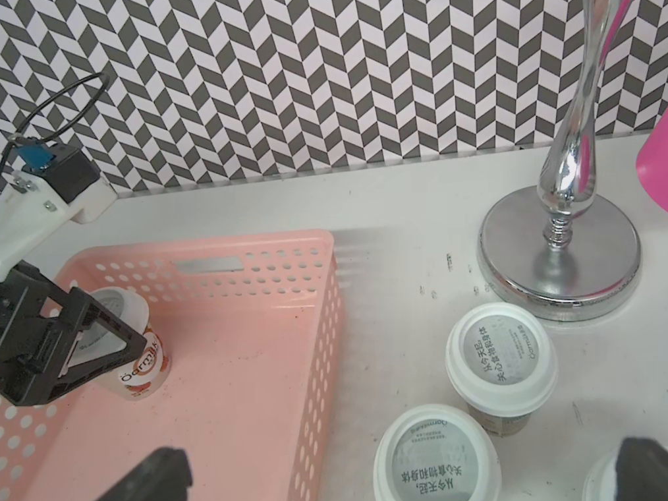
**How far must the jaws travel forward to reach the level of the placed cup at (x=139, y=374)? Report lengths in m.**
0.207

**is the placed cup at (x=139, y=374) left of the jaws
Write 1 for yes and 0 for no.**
1

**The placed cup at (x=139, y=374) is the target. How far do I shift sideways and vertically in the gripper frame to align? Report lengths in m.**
left 0.201 and down 0.195

